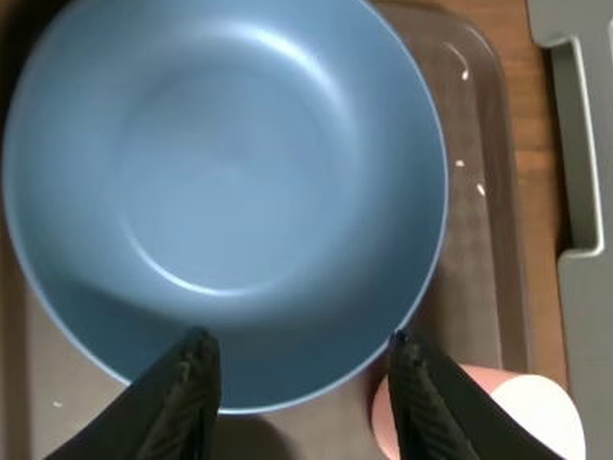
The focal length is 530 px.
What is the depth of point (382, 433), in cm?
29.0
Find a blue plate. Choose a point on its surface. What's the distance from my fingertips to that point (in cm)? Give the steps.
Where the fingertips would meet: pixel (295, 354), depth ≈ 9.5 cm
Blue plate: pixel (225, 176), depth ≈ 27.2 cm
Ahead = object depth - fingertip depth = 27.2 - 9.5 = 17.7 cm
Right of the fingertips ≈ -3.8 cm
Down from the fingertips ≈ -2.9 cm
Distance = √(ahead² + right² + down²) = √(17.7² + (-3.8)² + (-2.9)²) = 18.3 cm
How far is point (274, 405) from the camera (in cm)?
21.8
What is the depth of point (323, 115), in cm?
29.7
